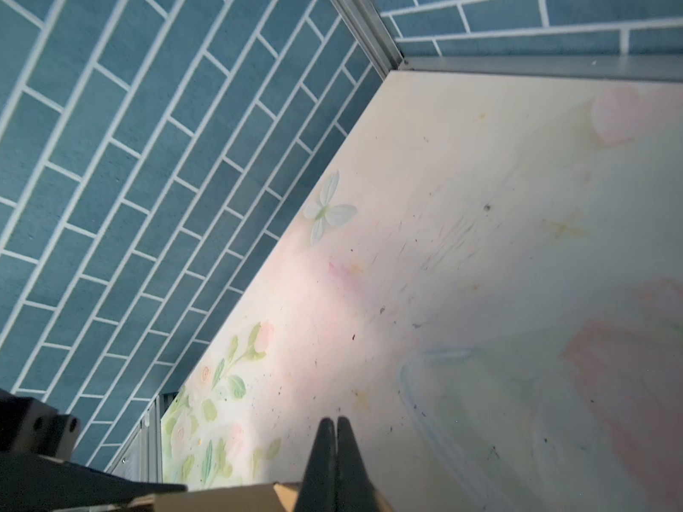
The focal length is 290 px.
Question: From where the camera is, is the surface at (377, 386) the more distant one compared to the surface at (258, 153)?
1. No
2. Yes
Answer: 1

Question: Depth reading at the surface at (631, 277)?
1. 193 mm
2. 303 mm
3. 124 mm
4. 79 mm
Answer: 1

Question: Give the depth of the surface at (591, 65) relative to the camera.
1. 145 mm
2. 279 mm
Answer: 2

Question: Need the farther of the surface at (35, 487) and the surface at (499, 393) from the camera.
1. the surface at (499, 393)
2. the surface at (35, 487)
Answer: 1

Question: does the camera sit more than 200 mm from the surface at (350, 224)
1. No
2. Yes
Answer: 2

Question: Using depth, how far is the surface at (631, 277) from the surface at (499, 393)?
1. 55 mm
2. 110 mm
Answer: 2

